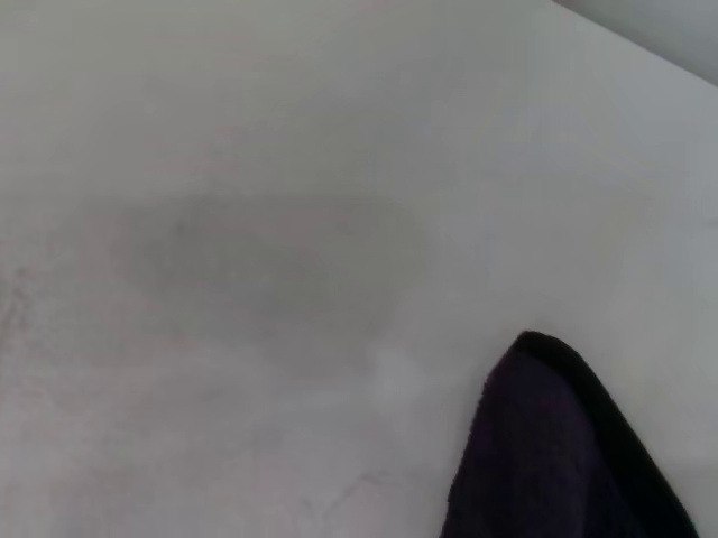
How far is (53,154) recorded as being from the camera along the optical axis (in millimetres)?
256

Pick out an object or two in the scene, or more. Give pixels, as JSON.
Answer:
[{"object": "rag", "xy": [561, 460]}]

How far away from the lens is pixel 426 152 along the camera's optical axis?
26.8 cm

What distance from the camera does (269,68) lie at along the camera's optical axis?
0.939 ft

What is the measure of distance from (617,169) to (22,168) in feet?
0.739

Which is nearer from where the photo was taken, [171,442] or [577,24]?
[171,442]

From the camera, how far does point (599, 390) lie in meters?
0.218

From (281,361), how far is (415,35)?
0.165 meters

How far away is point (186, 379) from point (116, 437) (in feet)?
0.085

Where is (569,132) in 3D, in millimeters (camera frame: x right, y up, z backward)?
(82, 56, -278)

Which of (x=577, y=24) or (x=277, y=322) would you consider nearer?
(x=277, y=322)

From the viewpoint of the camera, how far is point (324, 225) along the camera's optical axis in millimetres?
247

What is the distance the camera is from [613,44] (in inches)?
12.06

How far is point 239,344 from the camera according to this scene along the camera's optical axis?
0.221 metres

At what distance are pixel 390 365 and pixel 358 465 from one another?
0.111 ft

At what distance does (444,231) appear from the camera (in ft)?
0.818

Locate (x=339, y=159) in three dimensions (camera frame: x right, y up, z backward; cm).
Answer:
(-1.1, 4.3, -26.4)
